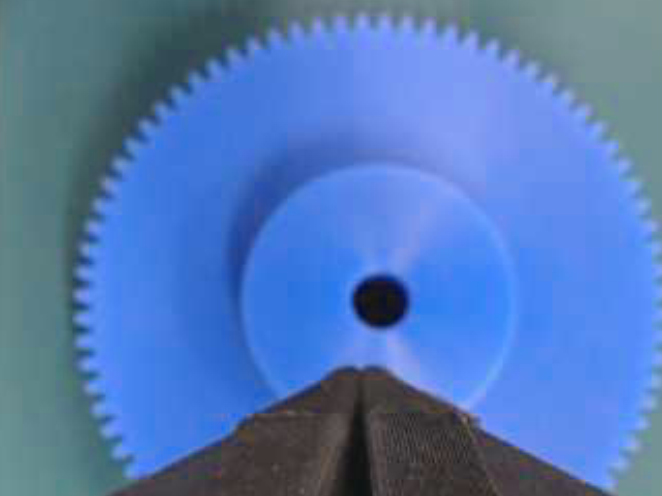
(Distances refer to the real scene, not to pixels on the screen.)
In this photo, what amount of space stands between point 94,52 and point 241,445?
0.621 feet

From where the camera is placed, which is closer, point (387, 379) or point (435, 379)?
point (387, 379)

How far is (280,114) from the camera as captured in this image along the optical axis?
299 millimetres

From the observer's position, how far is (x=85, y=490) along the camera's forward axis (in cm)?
28.7

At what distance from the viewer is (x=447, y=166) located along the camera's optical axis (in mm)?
299

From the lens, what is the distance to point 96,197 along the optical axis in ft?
0.973

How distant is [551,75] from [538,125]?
0.041ft

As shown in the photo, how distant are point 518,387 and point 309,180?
0.066 meters

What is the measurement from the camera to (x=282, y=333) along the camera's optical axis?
0.952ft

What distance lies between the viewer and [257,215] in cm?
29.5

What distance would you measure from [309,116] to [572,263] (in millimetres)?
68

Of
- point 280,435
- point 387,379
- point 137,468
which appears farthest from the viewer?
point 137,468

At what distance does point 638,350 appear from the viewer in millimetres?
294

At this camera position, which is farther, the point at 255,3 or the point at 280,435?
the point at 255,3

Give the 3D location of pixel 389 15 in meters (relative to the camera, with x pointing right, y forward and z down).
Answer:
(0.014, 0.305, -0.053)

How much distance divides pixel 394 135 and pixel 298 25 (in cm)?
3.3

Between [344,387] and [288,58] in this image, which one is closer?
[344,387]

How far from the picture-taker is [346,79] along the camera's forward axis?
0.302 m

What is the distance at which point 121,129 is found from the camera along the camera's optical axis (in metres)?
0.299

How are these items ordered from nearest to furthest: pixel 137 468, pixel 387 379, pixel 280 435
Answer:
pixel 280 435, pixel 387 379, pixel 137 468

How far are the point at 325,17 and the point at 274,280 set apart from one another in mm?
62

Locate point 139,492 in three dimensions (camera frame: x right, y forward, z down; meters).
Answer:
(-0.017, 0.114, 0.021)

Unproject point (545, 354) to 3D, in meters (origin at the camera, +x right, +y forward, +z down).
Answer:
(0.048, 0.293, 0.024)
